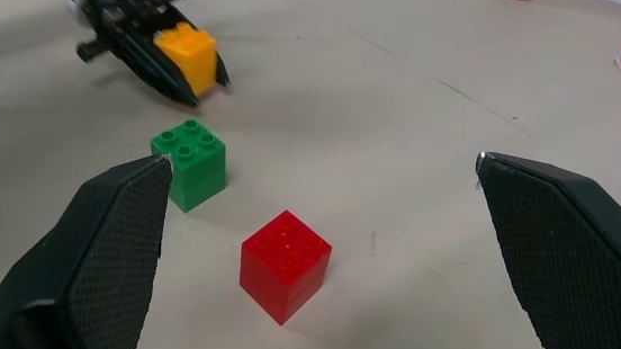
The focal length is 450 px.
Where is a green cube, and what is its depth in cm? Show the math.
Position in the image: (196, 151)
Edge pixels: (176, 127), (210, 197)
Apparent size = sqrt((210 - 176)**2 + (197 - 127)**2) = 78 px
Actual size ~ 4.5 cm
Depth = focal length * actual size / apparent size = 450 * 4.5 / 78 = 26.0 cm
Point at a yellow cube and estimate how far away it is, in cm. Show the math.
Position in the image: (189, 46)
Edge pixels: (174, 29), (215, 79)
Apparent size = sqrt((215 - 174)**2 + (79 - 29)**2) = 65 px
Actual size ~ 4.5 cm
Depth = focal length * actual size / apparent size = 450 * 4.5 / 65 = 31.2 cm
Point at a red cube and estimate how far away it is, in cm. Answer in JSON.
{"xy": [284, 258], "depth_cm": 19.6}
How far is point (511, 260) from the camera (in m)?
0.087
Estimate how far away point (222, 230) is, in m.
0.247
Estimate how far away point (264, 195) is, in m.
0.269
